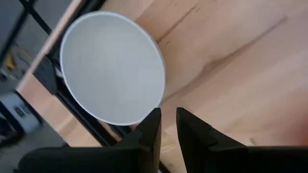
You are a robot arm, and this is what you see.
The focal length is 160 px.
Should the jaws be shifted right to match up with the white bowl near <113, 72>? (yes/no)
no
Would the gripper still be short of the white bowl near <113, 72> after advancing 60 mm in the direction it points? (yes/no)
yes
